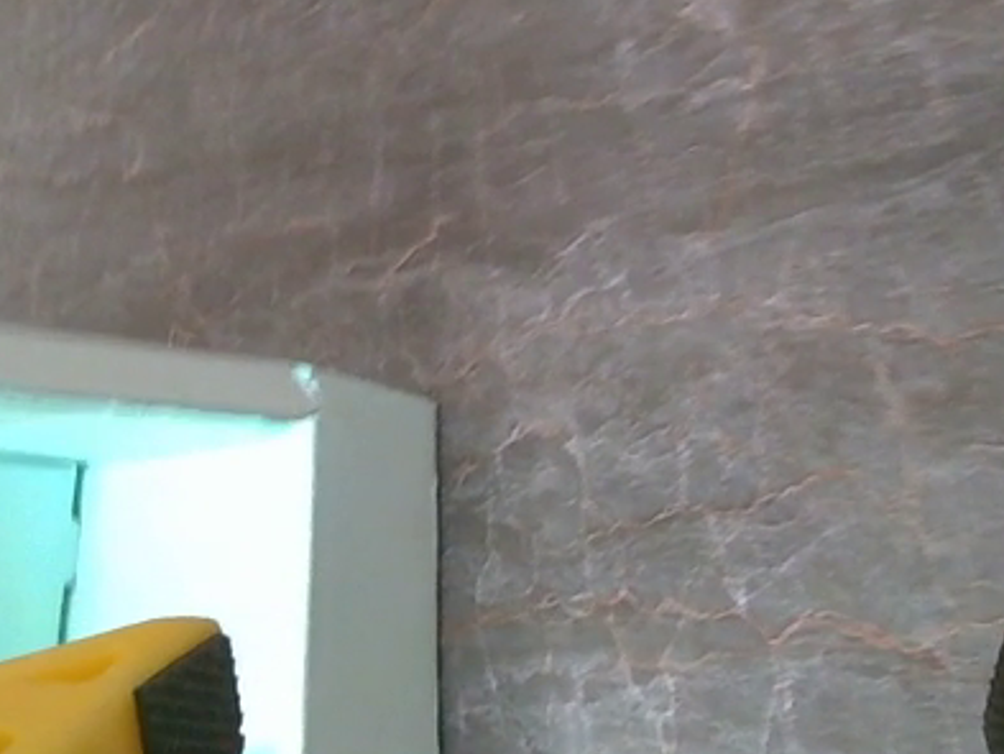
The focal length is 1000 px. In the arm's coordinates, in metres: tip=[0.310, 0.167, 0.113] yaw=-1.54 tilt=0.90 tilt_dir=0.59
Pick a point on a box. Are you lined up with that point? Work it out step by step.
Box: at (118, 481)
Going straight down, the gripper lands at: (920, 618)
Offset right in the image ≈ -0.237 m
Offset up in the image ≈ 0.033 m
Image right, in the arm's axes = (cos(yaw), sin(yaw)) = (cos(-1.54), sin(-1.54)) = (0.031, -1.000)
Image up, in the arm's axes = (-sin(yaw), cos(yaw)) = (1.000, 0.031)
Move = offset right × image right + offset up × image up = -0.237 × (0.031, -1.000) + 0.033 × (1.000, 0.031) = (0.026, 0.238) m
New position = tip + move = (0.310, 0.167) + (0.026, 0.238) = (0.336, 0.405) m
Length of the move = √(0.026² + 0.238²) = 0.239 m
Lined up (within 0.02 m)? 0.239 ≥ 0.02, so no
